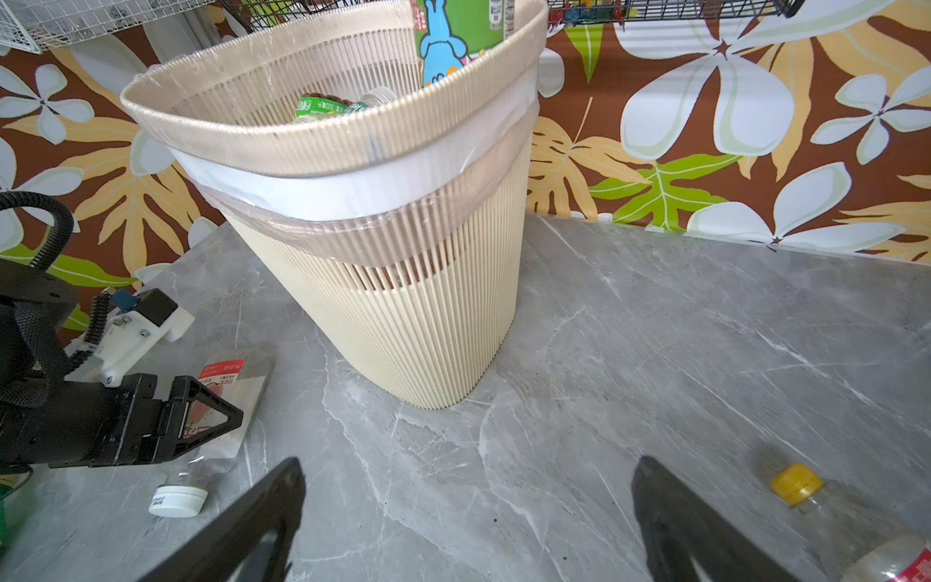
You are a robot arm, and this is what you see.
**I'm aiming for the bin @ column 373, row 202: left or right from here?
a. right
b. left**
b

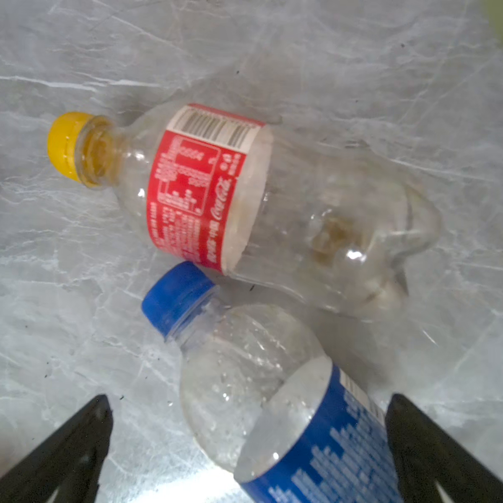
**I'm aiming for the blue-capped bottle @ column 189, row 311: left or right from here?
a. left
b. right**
a

